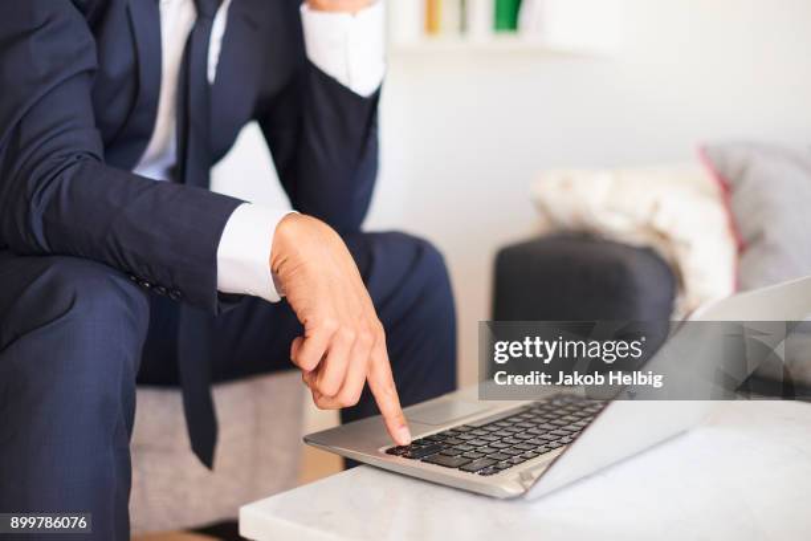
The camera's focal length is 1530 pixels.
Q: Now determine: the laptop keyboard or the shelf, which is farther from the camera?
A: the shelf
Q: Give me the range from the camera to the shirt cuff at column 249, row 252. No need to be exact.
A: 5 feet
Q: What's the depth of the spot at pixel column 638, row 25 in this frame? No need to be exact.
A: 11 feet
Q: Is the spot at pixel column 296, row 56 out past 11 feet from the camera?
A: no
